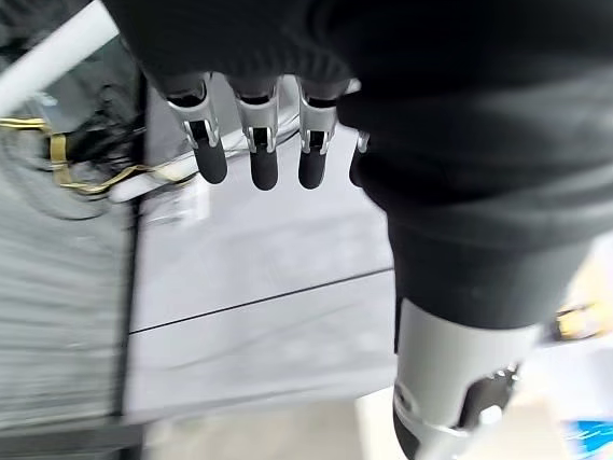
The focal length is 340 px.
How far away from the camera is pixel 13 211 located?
0.761m

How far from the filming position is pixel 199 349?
78.7 cm

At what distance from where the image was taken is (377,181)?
7.8cm

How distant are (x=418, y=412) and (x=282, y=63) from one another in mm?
104

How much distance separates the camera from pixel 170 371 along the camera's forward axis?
2.605 feet

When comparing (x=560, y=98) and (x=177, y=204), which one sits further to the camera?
(x=177, y=204)

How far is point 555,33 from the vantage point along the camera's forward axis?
4.2cm

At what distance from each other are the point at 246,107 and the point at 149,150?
3.470 feet

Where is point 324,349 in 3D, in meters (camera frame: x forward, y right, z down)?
(0.682, 0.038, 0.250)

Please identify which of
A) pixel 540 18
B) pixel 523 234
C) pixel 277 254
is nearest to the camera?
pixel 540 18

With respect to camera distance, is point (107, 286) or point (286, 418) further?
point (107, 286)

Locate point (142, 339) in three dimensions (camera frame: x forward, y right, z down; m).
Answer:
(0.853, -0.421, 0.284)

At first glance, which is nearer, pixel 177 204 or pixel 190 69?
pixel 190 69

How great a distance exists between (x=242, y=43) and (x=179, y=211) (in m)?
0.940

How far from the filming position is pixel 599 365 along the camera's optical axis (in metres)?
0.514

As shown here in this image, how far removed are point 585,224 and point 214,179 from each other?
0.169 m

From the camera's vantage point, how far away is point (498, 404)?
3.65 inches

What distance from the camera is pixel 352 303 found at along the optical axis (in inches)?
27.41

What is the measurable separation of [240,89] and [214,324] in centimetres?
74.0

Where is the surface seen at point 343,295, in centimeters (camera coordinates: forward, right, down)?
(71.0, 7.9, 14.2)

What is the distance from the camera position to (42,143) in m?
0.850

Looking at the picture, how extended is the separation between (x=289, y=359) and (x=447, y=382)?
0.659 m

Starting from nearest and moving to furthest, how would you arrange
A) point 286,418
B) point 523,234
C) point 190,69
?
point 523,234 → point 190,69 → point 286,418
